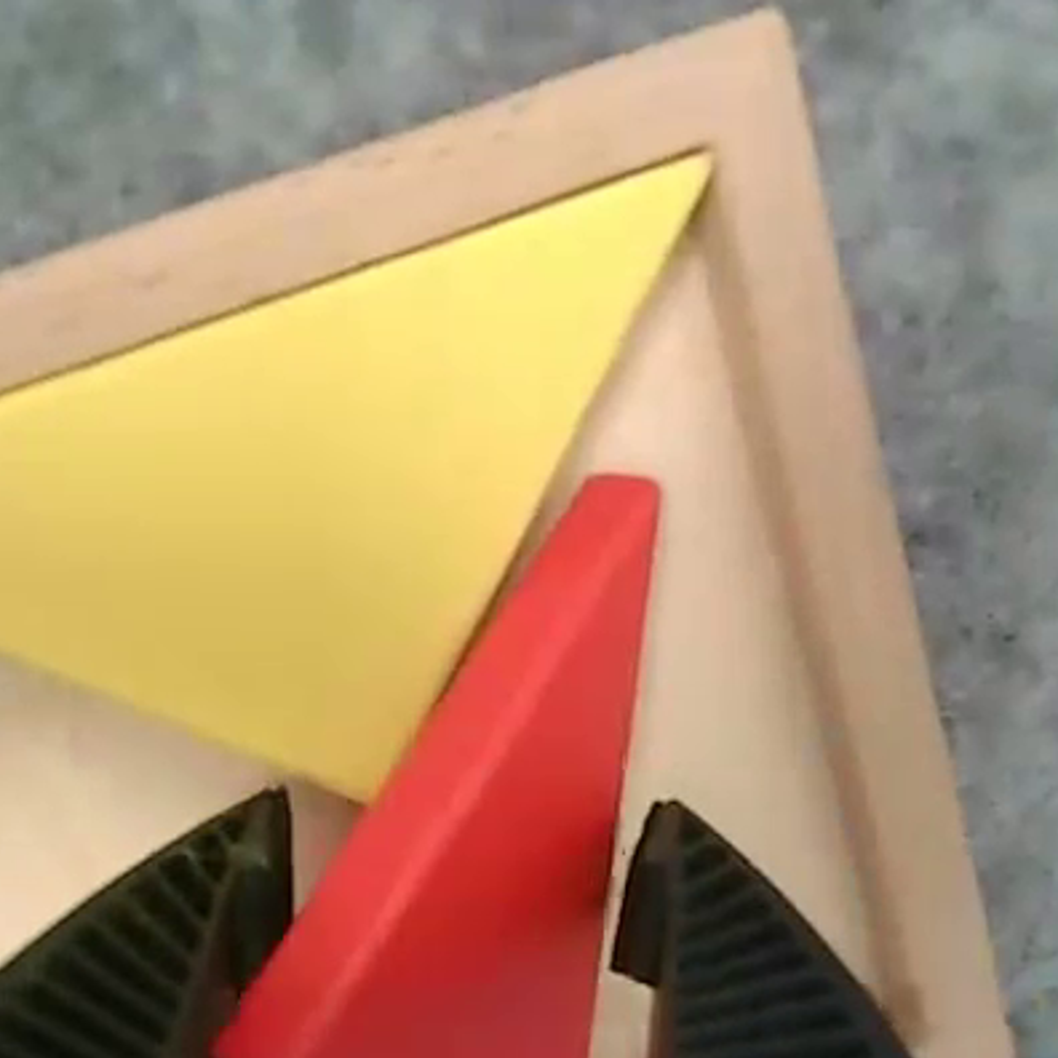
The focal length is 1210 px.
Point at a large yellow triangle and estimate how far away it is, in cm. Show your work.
Position in the image: (212, 511)
Edges: (191, 330), (353, 797)
Size in pixels = √((353 − 191)² + (797 − 330)²) = 494 px
Physical size ≈ 4.8 cm
Depth = focal length × physical size ÷ size in pixels = 1210 × 4.8 ÷ 494 = 11.8 cm
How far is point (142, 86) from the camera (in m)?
0.113
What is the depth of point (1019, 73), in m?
0.121
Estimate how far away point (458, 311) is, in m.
0.112
